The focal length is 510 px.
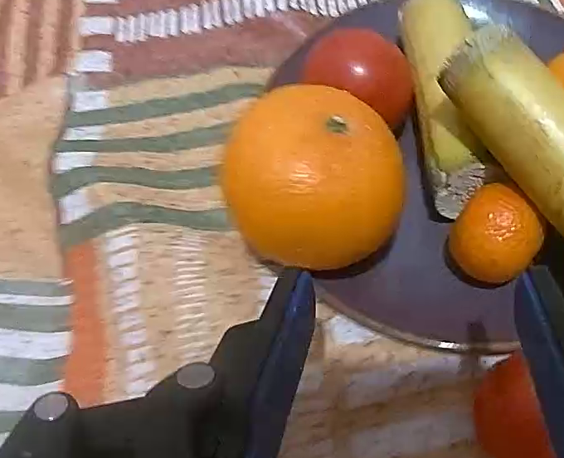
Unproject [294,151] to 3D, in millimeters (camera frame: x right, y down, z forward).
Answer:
(4, -24, 160)

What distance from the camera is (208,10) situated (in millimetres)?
272

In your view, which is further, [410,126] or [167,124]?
[167,124]

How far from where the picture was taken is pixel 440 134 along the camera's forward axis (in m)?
0.190

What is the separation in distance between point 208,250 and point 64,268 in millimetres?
77

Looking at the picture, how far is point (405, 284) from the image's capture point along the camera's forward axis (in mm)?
190

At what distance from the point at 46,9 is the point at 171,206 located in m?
0.170

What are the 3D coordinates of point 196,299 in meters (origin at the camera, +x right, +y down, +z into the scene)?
(-0.033, 0.027, 0.188)

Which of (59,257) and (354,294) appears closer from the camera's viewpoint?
(354,294)

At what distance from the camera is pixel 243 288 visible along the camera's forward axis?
19.2 centimetres

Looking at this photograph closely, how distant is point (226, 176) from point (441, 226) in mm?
91

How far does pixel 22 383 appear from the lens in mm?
198

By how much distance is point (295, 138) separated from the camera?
16.1 cm

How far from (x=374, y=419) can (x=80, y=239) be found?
14.4cm

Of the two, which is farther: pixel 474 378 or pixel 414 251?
pixel 414 251

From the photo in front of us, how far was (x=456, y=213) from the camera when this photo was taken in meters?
0.193

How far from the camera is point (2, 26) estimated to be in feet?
0.902
